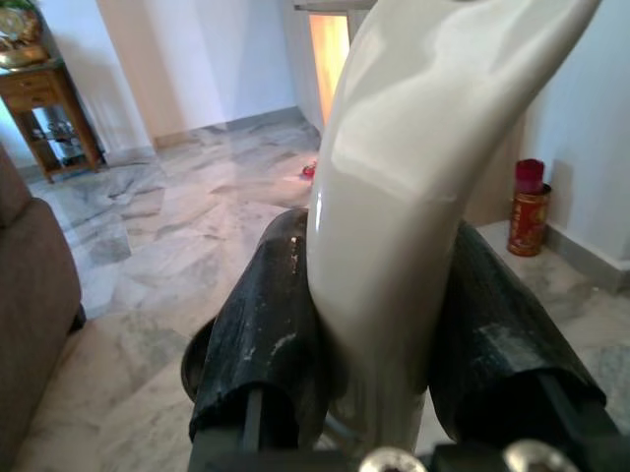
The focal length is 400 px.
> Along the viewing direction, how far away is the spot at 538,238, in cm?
About 121.9 centimeters.
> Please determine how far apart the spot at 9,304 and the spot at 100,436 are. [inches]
Roughly 14.8 inches in a straight line.
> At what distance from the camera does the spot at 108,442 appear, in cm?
Depth: 93.8 centimeters.
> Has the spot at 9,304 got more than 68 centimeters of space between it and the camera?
Yes
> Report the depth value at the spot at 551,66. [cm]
Its depth is about 7.4 centimeters.
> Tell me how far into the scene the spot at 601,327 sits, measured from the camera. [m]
The depth is 0.991 meters.
